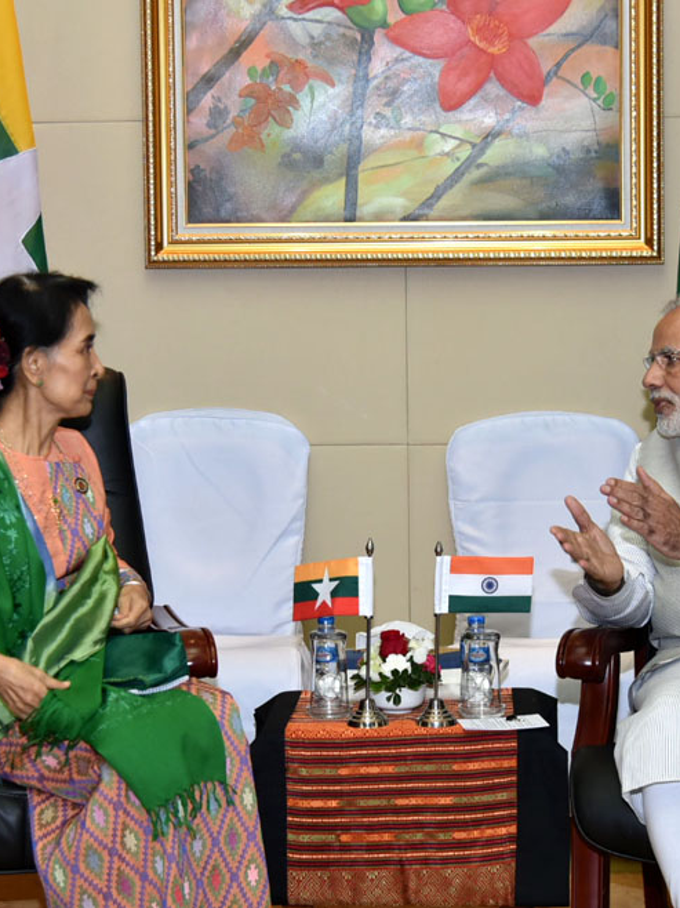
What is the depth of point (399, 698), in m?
2.953
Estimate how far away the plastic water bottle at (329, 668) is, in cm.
295.1
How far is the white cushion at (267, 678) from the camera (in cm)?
339.3
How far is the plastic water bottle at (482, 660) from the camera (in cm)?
296.1
